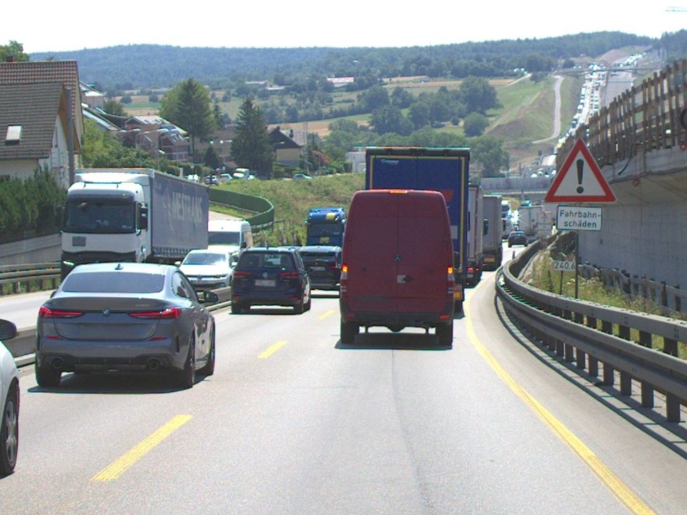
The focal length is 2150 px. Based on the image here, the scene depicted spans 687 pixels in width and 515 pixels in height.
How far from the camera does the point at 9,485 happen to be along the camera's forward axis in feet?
46.6

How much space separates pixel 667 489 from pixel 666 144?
1451 inches

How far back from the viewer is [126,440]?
691 inches

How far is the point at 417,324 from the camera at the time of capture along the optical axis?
37.2 m

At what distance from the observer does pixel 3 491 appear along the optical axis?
45.6ft

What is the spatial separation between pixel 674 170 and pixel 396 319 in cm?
1635

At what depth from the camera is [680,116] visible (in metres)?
47.7

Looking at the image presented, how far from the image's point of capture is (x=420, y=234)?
35758mm

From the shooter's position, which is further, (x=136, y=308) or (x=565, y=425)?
(x=136, y=308)

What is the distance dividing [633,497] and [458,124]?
39190 mm

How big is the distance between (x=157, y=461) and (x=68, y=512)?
9.80 feet

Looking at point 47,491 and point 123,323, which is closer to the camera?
point 47,491

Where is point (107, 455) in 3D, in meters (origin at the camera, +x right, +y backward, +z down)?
(-1.80, -16.38, 1.50)

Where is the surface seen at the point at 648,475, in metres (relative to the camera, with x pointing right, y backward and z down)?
(2.16, -15.16, 1.53)

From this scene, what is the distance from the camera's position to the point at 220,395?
23263 millimetres

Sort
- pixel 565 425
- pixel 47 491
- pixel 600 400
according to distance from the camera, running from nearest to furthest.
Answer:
pixel 47 491 → pixel 565 425 → pixel 600 400

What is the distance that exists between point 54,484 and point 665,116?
1483 inches

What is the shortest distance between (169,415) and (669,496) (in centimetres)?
769

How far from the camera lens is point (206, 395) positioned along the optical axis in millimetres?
23273

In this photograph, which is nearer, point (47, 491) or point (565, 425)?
point (47, 491)

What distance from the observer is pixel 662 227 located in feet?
212

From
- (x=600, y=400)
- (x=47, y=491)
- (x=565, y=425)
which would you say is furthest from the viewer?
(x=600, y=400)

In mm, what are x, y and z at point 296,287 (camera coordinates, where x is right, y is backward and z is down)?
(-1146, -52217, 742)
